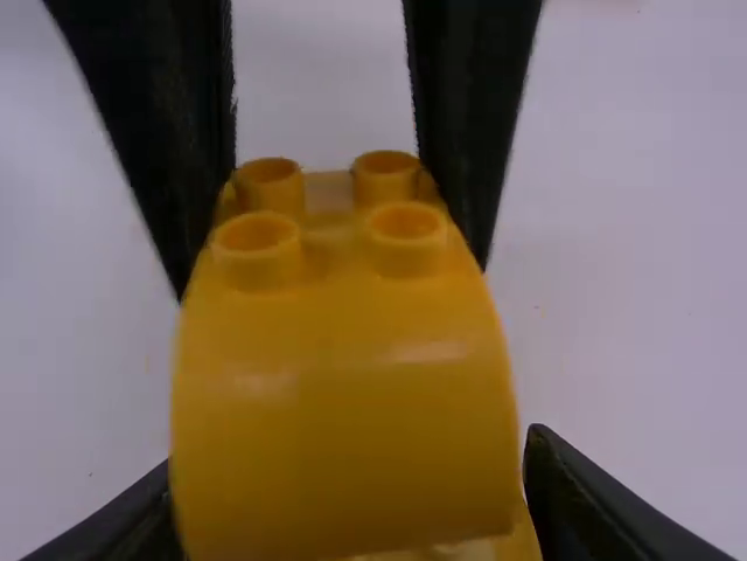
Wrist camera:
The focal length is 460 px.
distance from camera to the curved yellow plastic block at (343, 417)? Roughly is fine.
around 0.05 m
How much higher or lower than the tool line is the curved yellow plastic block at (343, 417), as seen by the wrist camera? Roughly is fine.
0.04 m up
